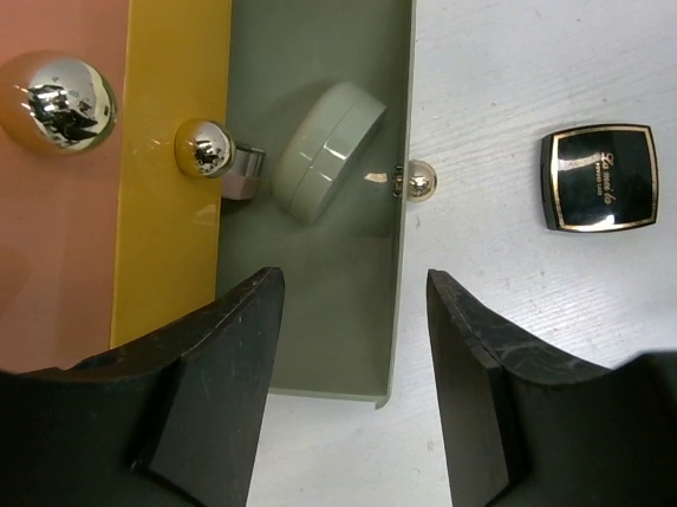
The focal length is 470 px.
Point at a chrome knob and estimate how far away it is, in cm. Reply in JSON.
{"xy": [203, 147], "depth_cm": 17.5}
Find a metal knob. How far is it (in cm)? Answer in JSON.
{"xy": [56, 99], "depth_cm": 11.4}
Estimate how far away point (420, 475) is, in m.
0.314
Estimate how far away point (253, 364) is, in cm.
11.4
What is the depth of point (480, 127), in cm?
30.7
